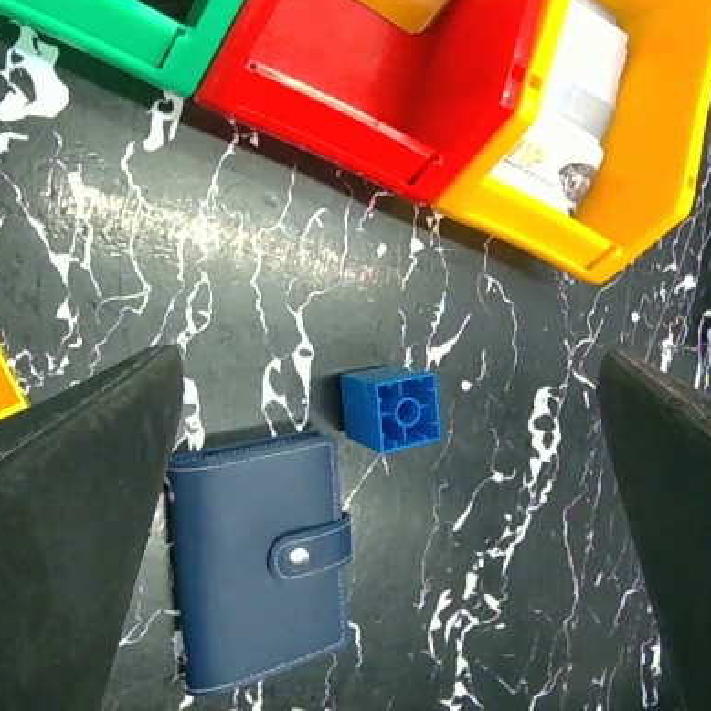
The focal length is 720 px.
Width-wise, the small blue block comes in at 47 mm.
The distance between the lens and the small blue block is 328 mm.
